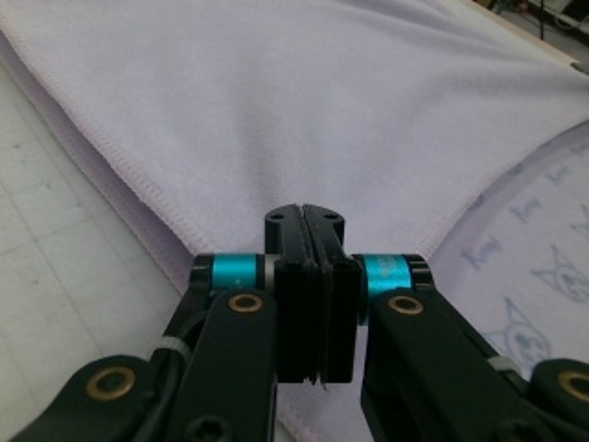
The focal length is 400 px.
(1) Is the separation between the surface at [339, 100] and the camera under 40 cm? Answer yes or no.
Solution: yes
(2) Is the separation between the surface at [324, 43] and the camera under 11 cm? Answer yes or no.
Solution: no
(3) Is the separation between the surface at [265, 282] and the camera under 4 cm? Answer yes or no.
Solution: no
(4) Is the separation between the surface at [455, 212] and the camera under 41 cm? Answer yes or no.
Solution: yes
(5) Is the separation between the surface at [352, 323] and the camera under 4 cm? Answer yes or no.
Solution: no
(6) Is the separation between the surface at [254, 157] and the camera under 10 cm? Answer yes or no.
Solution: no
